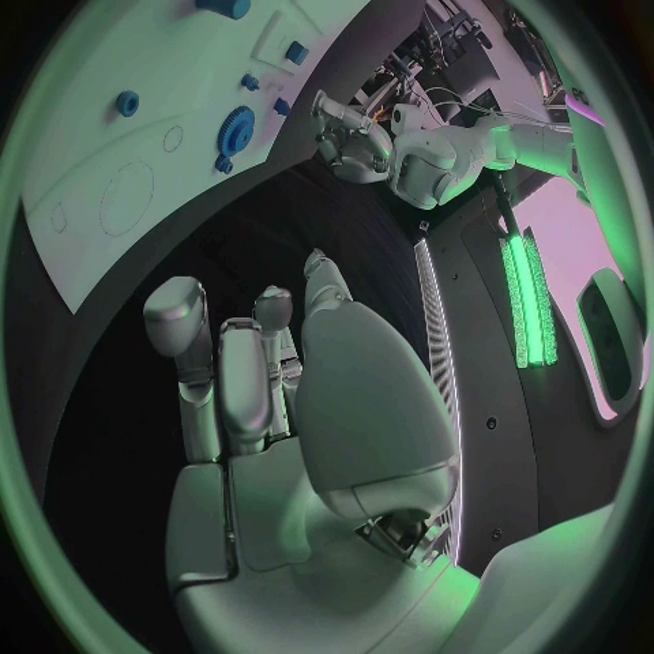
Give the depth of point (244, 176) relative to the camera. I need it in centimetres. ~32.5 centimetres
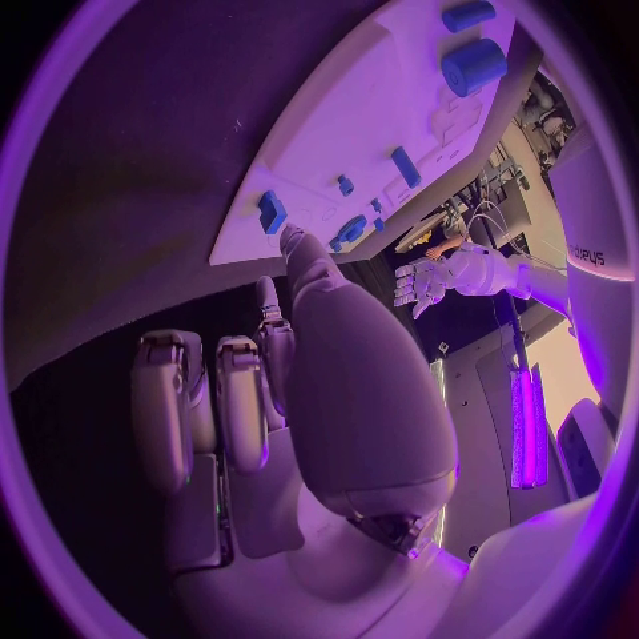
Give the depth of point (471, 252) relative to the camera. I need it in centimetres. ~31.9 centimetres
